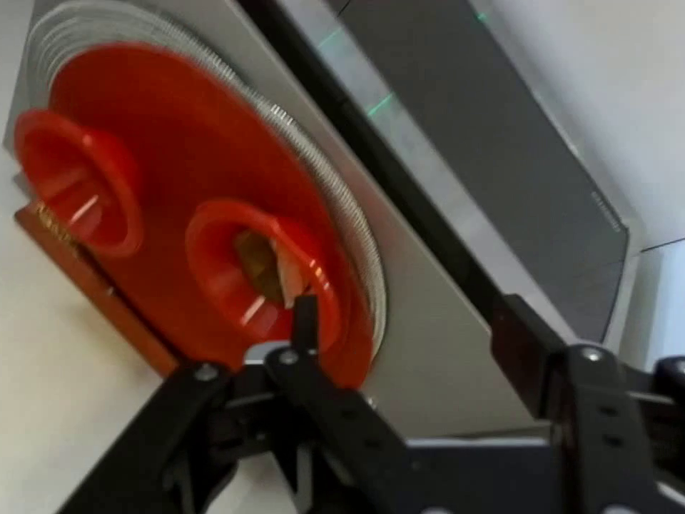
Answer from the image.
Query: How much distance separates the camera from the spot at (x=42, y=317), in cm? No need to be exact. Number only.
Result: 67
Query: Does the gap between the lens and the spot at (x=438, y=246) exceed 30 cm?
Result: Yes.
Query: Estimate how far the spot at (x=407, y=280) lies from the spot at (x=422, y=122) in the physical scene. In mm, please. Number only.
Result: 125
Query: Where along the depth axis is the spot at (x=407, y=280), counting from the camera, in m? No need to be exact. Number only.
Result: 0.41
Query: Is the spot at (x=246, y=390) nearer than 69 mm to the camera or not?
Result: No.
